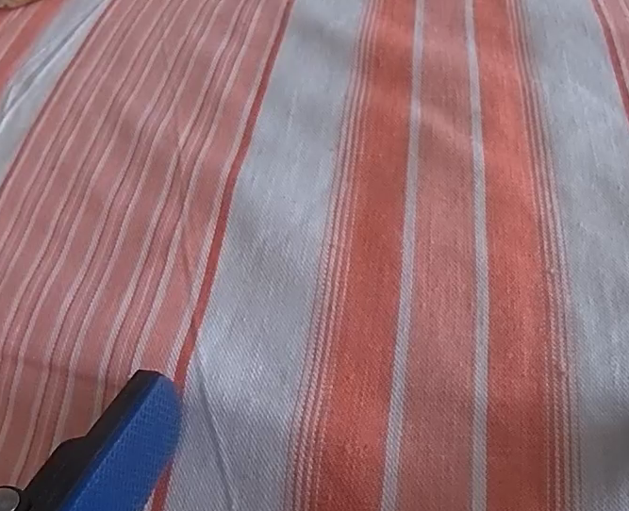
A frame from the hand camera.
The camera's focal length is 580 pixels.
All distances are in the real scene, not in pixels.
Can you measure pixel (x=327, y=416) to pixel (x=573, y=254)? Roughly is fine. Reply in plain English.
The distance is about 6 centimetres.
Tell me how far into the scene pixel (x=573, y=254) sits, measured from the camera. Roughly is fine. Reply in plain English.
Approximately 12 centimetres.
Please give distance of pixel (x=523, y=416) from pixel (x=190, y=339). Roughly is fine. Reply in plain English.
I'd say 7 centimetres.
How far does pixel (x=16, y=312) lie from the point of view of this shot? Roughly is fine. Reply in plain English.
I'd say 13 centimetres.
